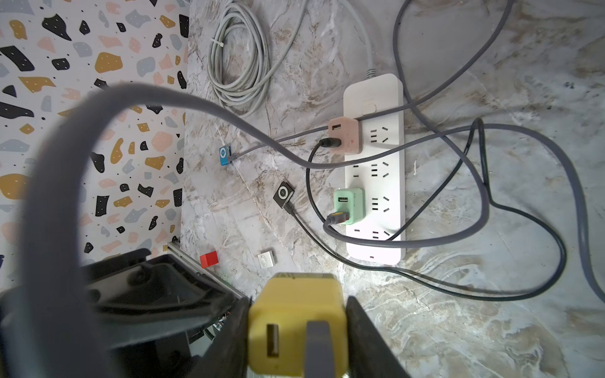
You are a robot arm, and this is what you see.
The yellow charger block lies roughly 14 millimeters from the fingertips.
In the gripper's forward direction, the gap from the tips to the green charger measures 159 millimeters.
The sideways correction needed to align the end effector with the green charger is 61 millimeters right.
